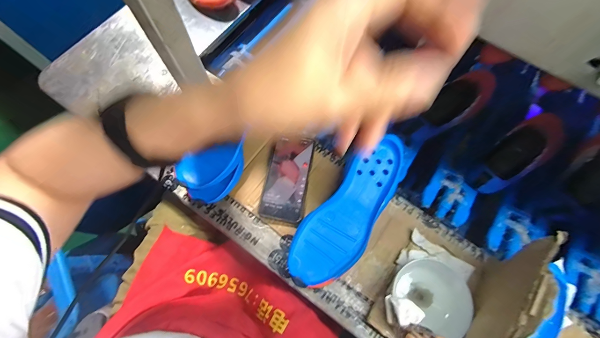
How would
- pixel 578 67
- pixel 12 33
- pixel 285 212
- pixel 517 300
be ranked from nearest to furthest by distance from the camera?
pixel 578 67
pixel 517 300
pixel 285 212
pixel 12 33

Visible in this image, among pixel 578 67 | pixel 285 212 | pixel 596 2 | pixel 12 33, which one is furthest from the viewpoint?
pixel 12 33

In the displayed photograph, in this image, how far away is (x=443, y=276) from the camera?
403mm

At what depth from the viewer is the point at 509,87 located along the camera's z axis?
0.569 metres

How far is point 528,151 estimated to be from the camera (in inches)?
19.06

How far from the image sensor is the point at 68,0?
1205 mm

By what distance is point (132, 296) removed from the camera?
46.2 cm

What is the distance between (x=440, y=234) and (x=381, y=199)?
0.139 metres

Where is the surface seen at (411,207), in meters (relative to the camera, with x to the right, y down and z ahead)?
(0.201, 0.070, 0.482)

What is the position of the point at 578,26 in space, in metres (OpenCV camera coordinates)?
(0.197, -0.100, 0.189)

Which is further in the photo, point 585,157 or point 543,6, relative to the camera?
point 585,157

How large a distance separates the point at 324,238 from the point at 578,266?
0.489 meters

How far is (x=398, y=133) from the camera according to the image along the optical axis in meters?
0.555

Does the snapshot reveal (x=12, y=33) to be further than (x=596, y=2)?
Yes

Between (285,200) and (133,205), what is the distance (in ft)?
2.815

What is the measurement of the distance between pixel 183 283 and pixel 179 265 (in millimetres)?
34

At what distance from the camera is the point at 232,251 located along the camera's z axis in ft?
1.851

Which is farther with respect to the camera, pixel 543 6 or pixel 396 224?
pixel 396 224

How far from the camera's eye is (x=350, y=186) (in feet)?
1.389

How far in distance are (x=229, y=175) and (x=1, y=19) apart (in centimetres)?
140.9

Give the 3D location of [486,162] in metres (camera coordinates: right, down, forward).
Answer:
(0.350, -0.013, 0.503)

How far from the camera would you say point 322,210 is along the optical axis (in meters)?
0.420

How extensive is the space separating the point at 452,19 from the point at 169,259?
1.804ft
